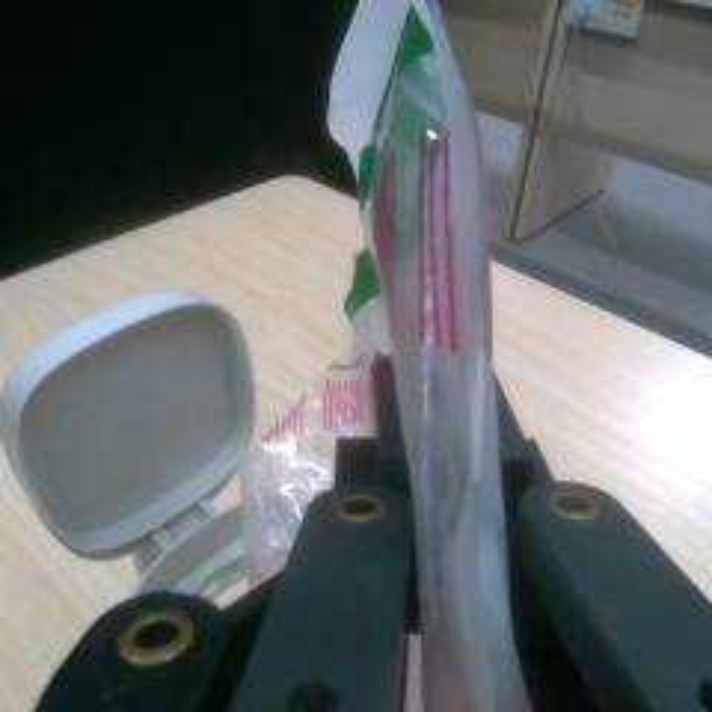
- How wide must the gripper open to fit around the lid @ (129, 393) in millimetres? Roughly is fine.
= 74
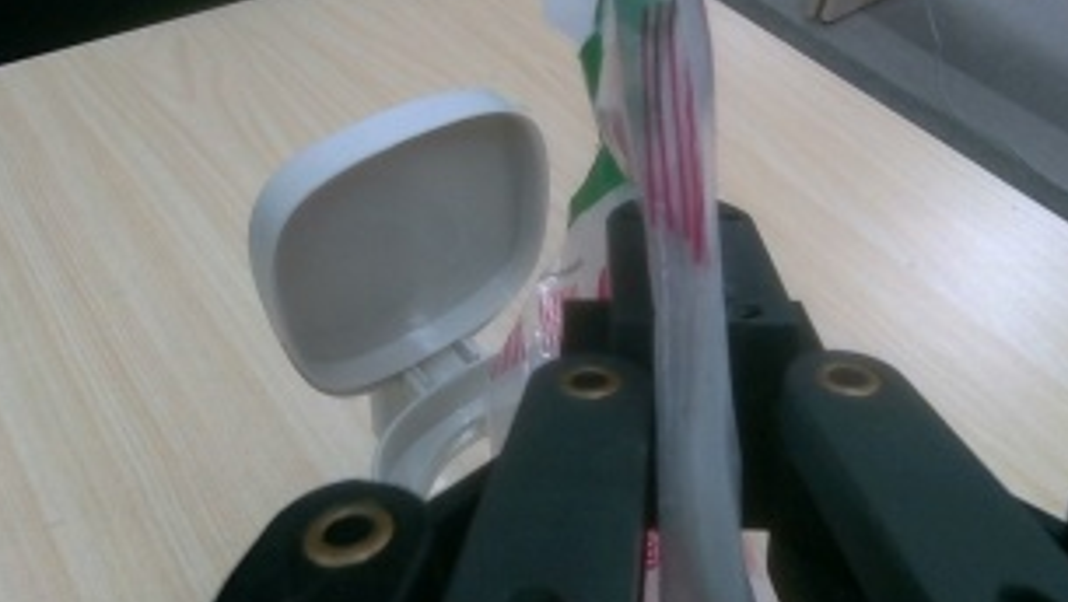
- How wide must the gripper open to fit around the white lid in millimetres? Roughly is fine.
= 75
